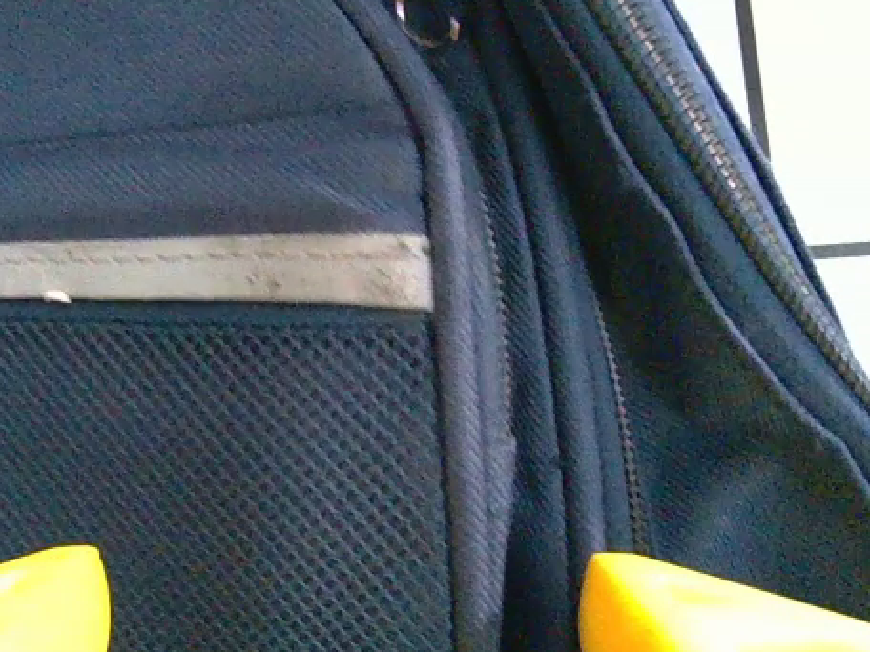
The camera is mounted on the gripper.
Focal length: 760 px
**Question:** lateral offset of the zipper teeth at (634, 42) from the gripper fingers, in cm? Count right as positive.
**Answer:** +4

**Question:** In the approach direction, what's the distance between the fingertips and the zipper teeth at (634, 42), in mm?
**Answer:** 30

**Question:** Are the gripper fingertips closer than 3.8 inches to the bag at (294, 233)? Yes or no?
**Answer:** Yes

